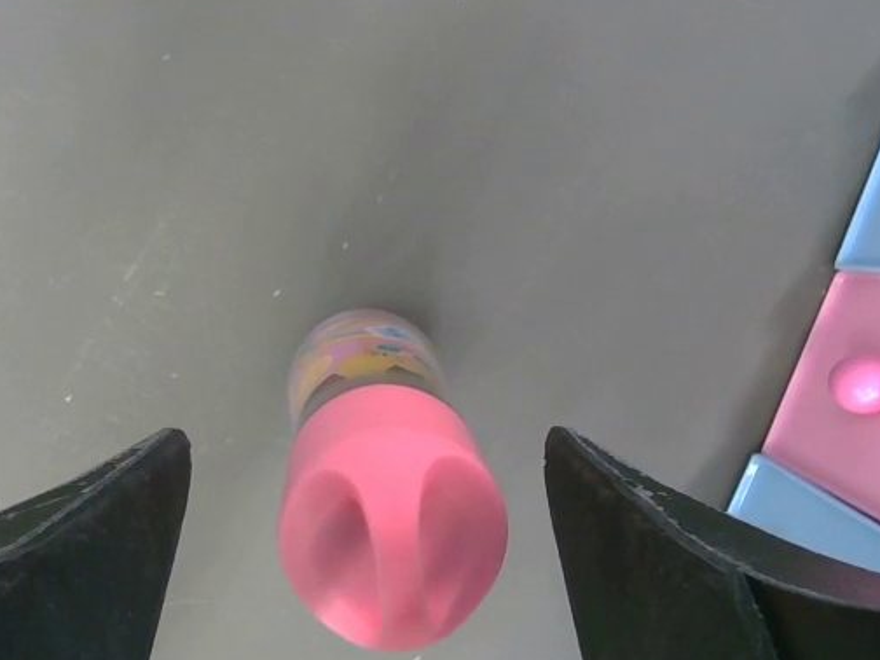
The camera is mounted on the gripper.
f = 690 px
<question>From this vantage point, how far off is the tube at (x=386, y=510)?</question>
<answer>I'd estimate 11.2 centimetres.</answer>
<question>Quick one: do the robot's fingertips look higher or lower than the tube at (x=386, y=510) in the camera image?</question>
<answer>The robot's fingertips are higher in the camera image.</answer>
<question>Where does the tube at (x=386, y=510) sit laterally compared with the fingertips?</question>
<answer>Looks like 0.4 centimetres to the right.</answer>
